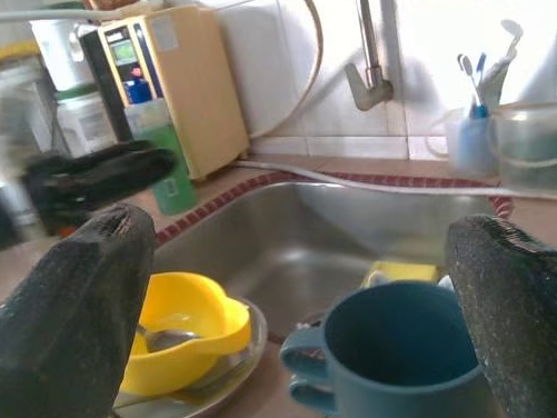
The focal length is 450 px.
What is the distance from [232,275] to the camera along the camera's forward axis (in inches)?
28.64

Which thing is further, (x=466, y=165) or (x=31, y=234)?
(x=466, y=165)

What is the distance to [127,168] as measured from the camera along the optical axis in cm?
31.3

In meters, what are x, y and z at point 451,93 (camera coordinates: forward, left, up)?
(0.608, -0.236, 0.157)

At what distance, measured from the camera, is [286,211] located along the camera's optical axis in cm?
75.4

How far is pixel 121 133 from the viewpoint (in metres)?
0.843

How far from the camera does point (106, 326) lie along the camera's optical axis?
0.238 feet

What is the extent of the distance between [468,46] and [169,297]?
1.562ft

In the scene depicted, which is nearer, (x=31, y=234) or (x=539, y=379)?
(x=539, y=379)

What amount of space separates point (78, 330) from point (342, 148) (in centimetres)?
71.7

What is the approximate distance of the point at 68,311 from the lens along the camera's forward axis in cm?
6.2

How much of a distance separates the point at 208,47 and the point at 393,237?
44.1 cm

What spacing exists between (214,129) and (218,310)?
47.3 cm

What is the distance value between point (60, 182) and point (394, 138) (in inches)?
20.55

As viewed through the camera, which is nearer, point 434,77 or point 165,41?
point 434,77

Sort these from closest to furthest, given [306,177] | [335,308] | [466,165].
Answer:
[335,308] < [466,165] < [306,177]

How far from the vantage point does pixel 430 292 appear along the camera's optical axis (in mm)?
249

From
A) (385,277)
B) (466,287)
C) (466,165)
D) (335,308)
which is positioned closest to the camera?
(466,287)

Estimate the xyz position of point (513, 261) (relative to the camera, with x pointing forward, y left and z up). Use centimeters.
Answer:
(7.5, -3.9, -0.9)

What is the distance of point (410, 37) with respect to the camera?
0.606 m

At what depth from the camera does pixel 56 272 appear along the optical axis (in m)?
0.067

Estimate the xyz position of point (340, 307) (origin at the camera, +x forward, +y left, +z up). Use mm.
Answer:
(251, -35, -55)

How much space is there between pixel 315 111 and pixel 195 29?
241 mm
